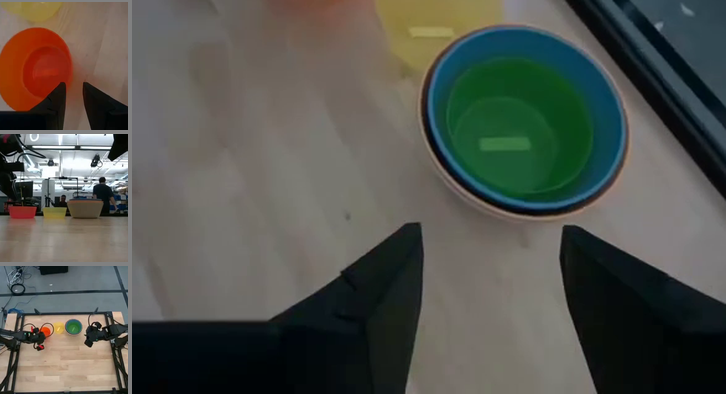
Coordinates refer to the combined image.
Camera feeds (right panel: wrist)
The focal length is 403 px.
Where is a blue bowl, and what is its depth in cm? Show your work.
Location: (612, 112)
Endpoints: (423, 121), (625, 121)
Apparent span = 625 - 423 = 202 px
Physical span ~ 15.2 cm
Distance = focal length * physical span / apparent span = 403 * 15.2 / 202 = 30.3 cm
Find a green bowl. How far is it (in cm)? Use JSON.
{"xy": [519, 124], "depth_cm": 36.2}
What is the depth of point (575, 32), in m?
0.45
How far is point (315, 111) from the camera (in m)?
0.36
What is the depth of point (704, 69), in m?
1.63
